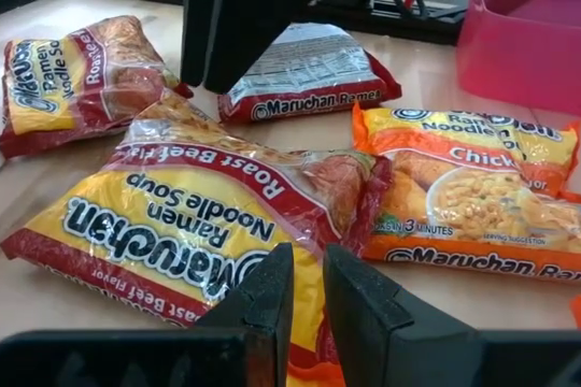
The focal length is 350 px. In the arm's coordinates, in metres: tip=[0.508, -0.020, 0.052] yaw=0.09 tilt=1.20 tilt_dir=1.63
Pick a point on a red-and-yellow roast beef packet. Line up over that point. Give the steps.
Red-and-yellow roast beef packet: pixel (178, 225)
Where the gripper would land: (299, 300)
Error right in the image ~ -0.049 m
Error up in the image ~ 0.028 m
Image right, in the arm's axes = (cos(yaw), sin(yaw)) = (cos(0.09), sin(0.09)) = (0.996, 0.090)
Image up, in the arm's axes = (-sin(yaw), cos(yaw)) = (-0.090, 0.996)
Move = error right * image right + error up * image up = -0.049 * (0.996, 0.090) + 0.028 * (-0.090, 0.996) = (-0.051, 0.023) m
New position = tip + move = (0.508, -0.020) + (-0.051, 0.023) = (0.457, 0.003) m
Length of the move = sqrt((-0.051)**2 + 0.023**2) = 0.056 m
Already lined up (within 0.02 m)? 0.056 >= 0.02, so no
